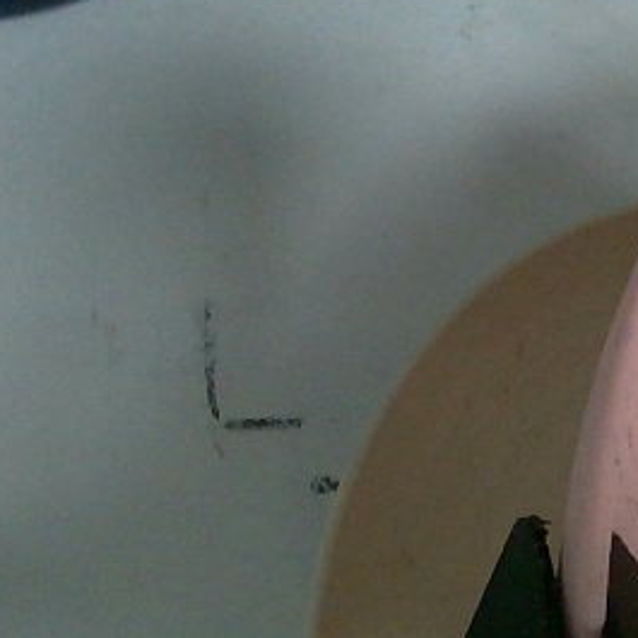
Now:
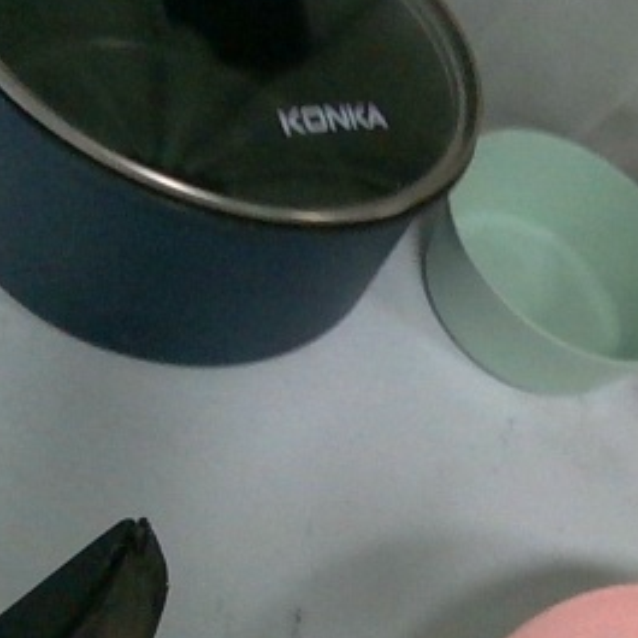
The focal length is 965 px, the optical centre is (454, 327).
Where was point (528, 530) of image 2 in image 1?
[518, 143]
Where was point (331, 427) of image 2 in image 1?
[217, 61]
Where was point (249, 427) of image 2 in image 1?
[99, 83]
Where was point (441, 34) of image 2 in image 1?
out of view
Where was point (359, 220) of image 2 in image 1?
out of view
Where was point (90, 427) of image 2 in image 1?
out of view
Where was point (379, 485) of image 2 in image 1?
[297, 123]
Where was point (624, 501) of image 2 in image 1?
out of view
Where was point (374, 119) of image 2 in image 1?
out of view
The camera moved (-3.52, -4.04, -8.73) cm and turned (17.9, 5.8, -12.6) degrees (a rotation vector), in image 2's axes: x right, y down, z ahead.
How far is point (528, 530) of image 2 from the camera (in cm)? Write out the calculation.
In image 1: (518, 143)
Lens distortion: small
With the camera's turn undone = (518, 143) rotated by (-17.9, -5.8, 12.6) degrees = (425, 453)
Shift in x = 425 − 528 = -103 px
Pixels from centre = 425 − 454 = -29 px
Depth = (focal length × move right − pixels from centre × move ahead) / shift = (965 × (-3.52) − (-29) × (-8.73)) / (-103) = (-3396.8 − 253.17) / (-103) = -3649.97 / (-103) = 35.4 cm
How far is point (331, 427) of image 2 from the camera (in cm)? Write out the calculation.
In image 1: (217, 61)
Lens distortion: small
With the camera's turn undone = (217, 61) rotated by (-17.9, -5.8, 12.6) degrees = (154, 309)
Shift in x = 154 − 331 = -177 px
Pixels from centre = 154 − 454 = -300 px
Depth = (focal length × move right − pixels from centre × move ahead) / shift = (965 × (-3.52) − (-300) × (-8.73)) / (-177) = (-3396.8 − 2619) / (-177) = -6015.8 / (-177) = 34.0 cm
